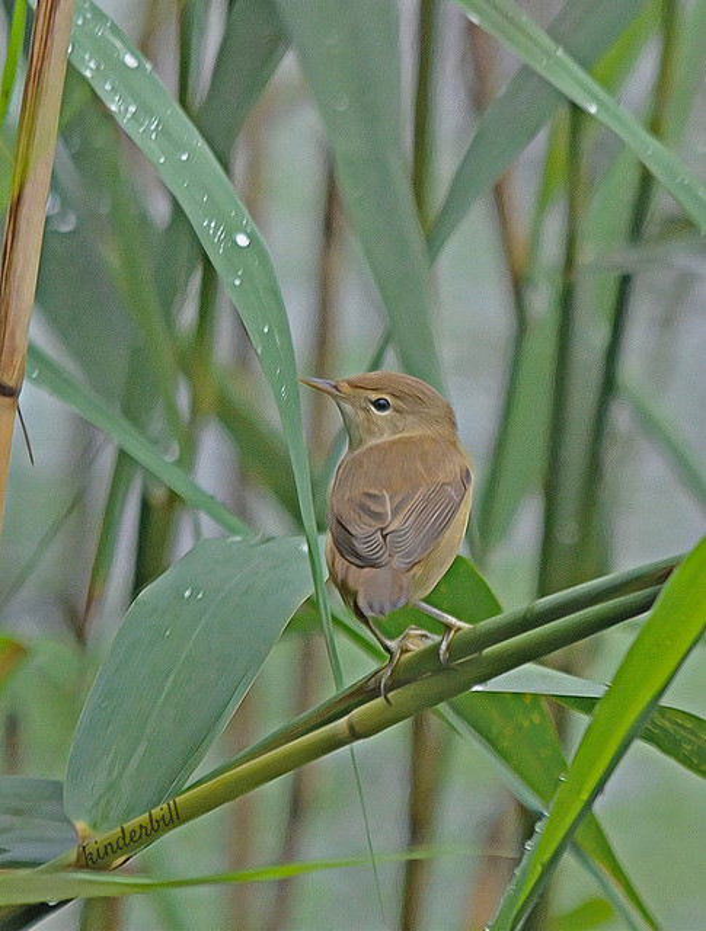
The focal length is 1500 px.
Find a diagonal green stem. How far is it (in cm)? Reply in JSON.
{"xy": [367, 720], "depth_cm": 38.0}
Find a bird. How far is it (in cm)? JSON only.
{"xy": [396, 502], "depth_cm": 47.4}
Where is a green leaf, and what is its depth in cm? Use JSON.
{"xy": [179, 672], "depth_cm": 41.5}
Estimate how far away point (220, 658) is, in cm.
41.3
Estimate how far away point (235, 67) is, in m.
0.473
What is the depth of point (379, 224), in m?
0.458
